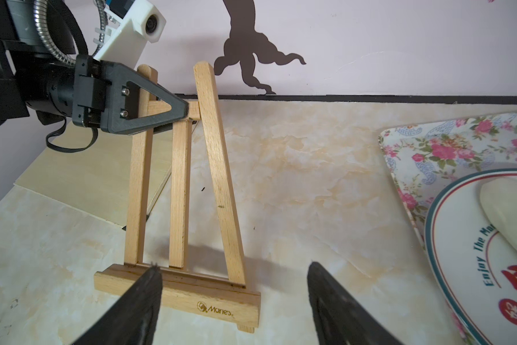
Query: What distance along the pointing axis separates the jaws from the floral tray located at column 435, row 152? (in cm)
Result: 18.8 cm
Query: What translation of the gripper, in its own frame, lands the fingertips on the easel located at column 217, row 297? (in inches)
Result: Left: 0.7 in, then down: 4.1 in, then forward: 2.1 in
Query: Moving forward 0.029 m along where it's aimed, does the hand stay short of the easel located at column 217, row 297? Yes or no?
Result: Yes
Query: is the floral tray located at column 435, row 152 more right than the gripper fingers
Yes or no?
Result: Yes
